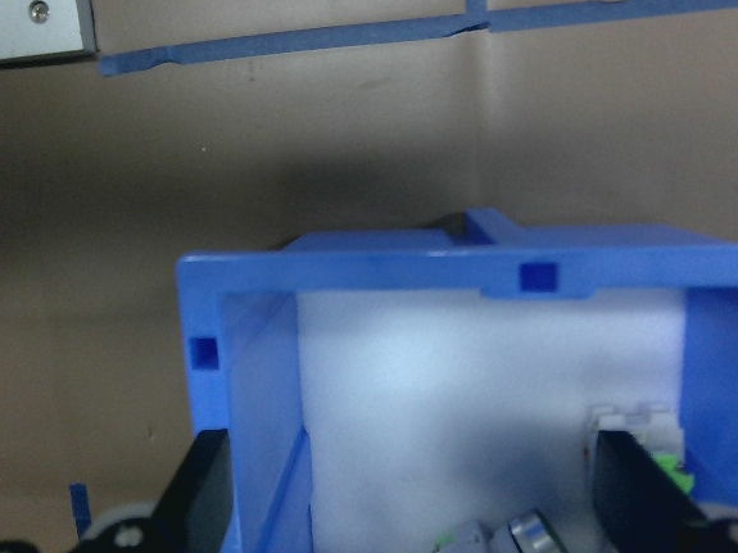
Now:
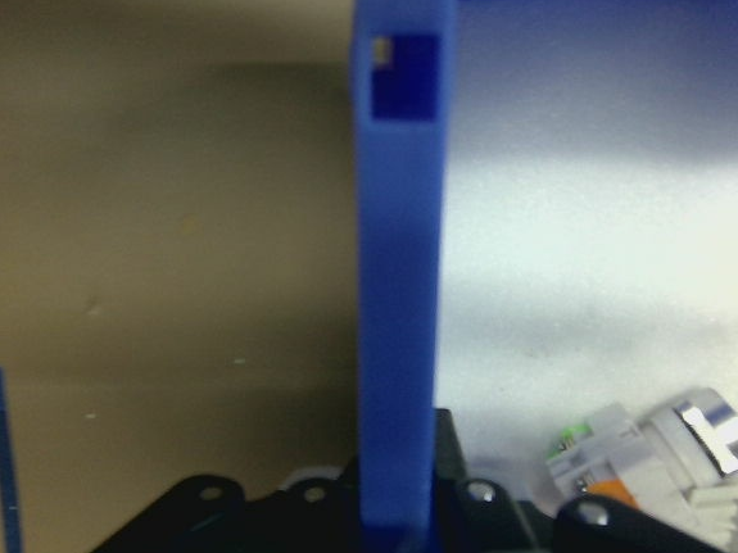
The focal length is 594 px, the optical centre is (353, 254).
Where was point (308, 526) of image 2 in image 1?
on the gripper
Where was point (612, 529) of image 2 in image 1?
on the gripper
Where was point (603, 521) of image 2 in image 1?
on the gripper
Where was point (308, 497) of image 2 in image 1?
on the gripper
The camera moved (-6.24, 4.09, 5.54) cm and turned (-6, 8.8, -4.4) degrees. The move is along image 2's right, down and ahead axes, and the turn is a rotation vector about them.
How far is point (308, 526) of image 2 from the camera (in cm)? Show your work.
Same point in image 1: it moves with the camera, so can't triangulate
Estimated depth ≈ 10.7 cm
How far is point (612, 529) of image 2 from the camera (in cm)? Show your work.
Same point in image 1: it moves with the camera, so can't triangulate
Estimated depth ≈ 10.0 cm
